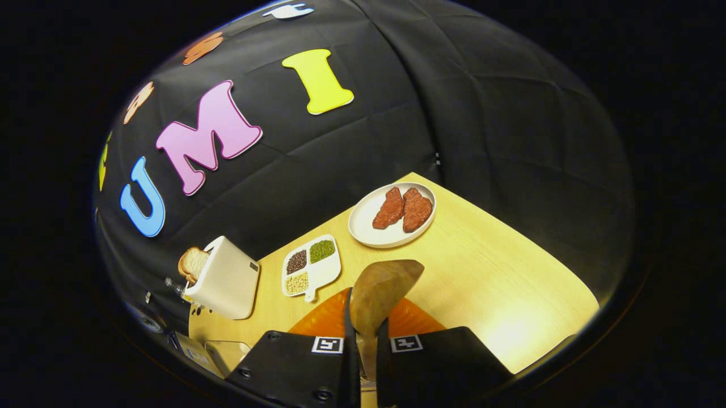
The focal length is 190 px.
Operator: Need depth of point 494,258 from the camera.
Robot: 0.221 meters.
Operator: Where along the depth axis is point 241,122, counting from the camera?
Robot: 0.391 meters.
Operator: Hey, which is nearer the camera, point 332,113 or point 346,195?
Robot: Point 332,113.
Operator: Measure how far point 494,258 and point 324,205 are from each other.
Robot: 0.539 meters.
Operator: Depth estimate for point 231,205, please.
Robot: 0.481 meters.
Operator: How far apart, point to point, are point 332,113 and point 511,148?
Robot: 0.619 meters.
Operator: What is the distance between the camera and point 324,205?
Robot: 0.626 meters.
